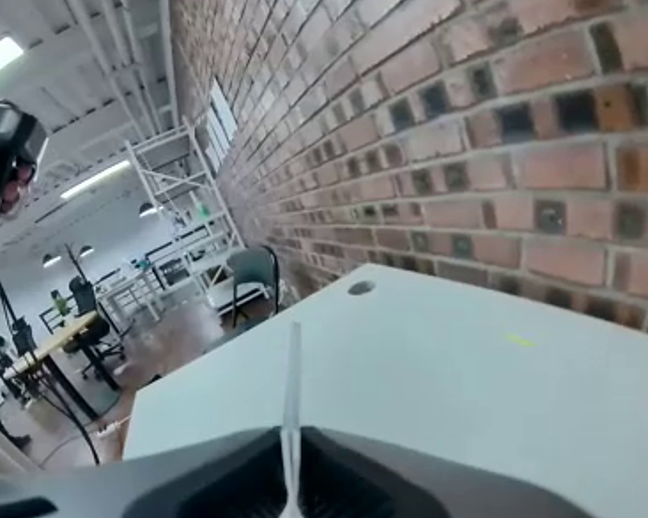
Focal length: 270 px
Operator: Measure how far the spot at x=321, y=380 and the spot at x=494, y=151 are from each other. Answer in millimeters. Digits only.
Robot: 394
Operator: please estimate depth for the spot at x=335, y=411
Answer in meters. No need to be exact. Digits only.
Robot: 0.28
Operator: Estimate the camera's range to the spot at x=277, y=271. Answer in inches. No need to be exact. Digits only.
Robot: 47
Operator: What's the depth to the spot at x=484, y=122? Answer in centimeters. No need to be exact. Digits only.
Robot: 33
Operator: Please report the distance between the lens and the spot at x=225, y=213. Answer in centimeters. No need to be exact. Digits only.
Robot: 250
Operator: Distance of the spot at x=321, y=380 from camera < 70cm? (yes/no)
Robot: Yes
